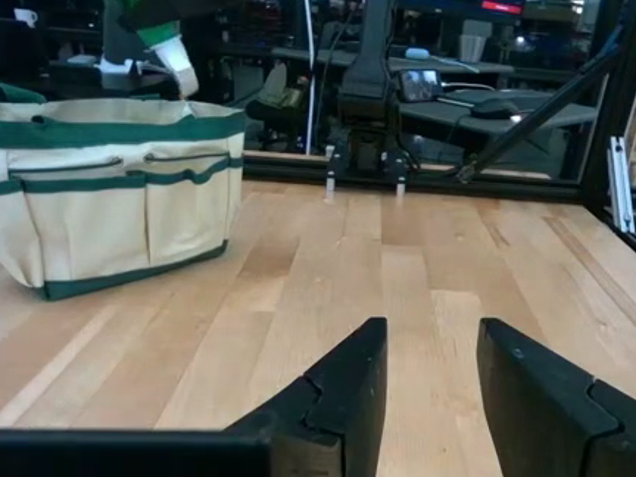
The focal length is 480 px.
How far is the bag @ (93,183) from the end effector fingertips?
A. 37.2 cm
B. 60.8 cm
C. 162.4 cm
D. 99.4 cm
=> A
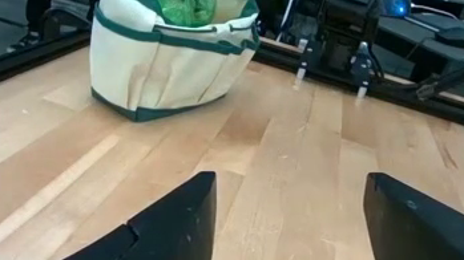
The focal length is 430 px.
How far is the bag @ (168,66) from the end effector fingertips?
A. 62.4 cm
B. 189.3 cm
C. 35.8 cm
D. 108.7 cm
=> C
